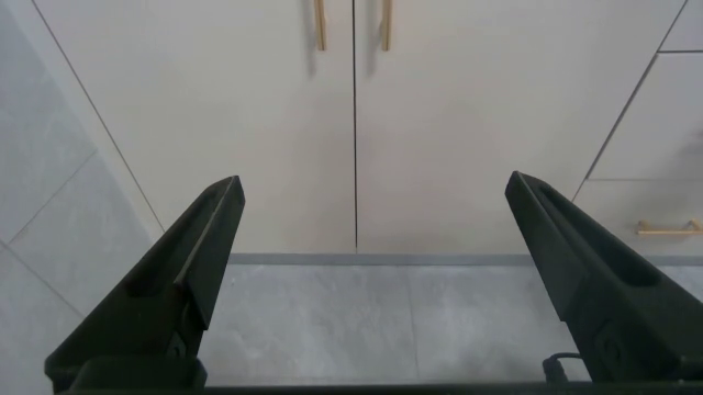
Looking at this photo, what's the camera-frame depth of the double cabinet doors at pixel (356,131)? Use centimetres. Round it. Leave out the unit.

57

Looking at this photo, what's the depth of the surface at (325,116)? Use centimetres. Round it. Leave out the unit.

55

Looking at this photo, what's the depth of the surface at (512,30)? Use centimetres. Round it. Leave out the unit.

46

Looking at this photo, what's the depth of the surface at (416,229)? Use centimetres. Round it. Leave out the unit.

73

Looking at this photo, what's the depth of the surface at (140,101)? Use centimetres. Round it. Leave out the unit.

54

